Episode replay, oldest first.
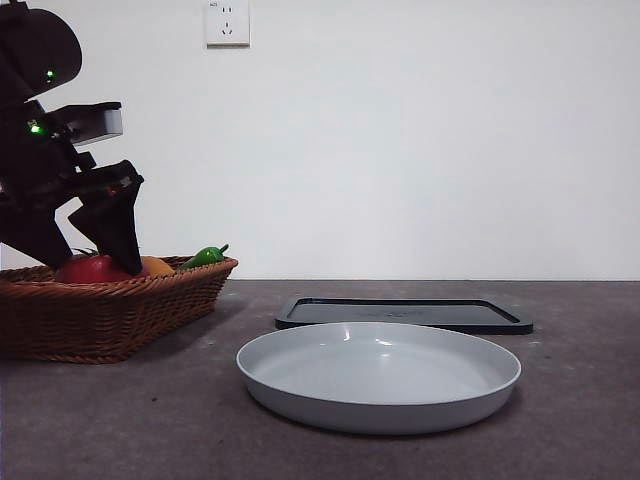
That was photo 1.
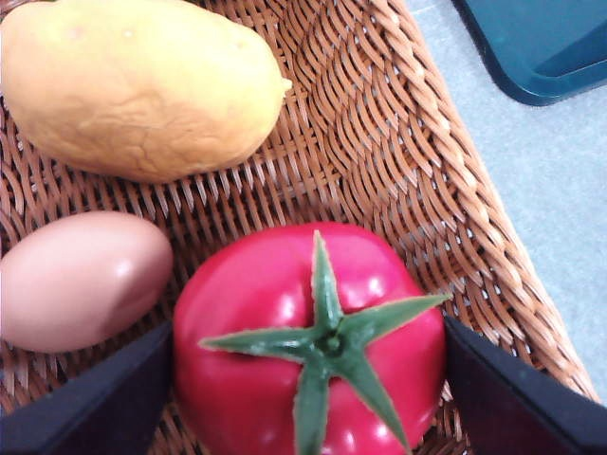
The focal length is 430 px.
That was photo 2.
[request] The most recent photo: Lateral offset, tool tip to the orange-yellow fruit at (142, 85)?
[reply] Roughly 0.052 m to the left for the orange-yellow fruit at (142, 85).
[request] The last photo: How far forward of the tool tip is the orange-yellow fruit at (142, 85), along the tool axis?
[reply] That'd be 0.035 m.
